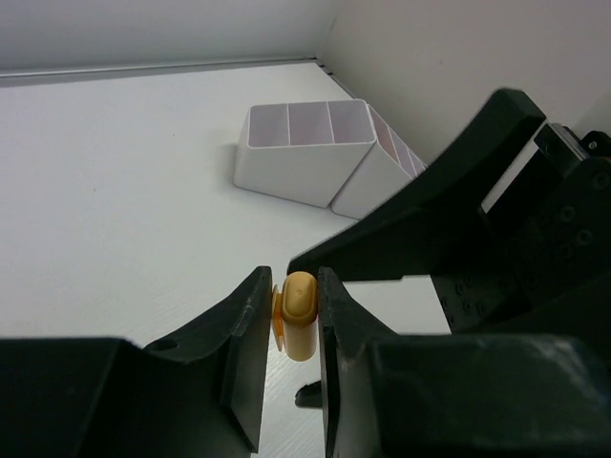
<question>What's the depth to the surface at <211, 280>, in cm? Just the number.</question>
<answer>40.3</answer>
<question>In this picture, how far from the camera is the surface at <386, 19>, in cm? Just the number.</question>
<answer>77.6</answer>
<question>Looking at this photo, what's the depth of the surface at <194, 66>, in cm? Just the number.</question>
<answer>64.5</answer>
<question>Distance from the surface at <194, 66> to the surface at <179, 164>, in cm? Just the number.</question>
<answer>26.2</answer>
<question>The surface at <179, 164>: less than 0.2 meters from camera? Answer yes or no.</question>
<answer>no</answer>
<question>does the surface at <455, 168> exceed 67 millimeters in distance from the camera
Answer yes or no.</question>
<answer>yes</answer>
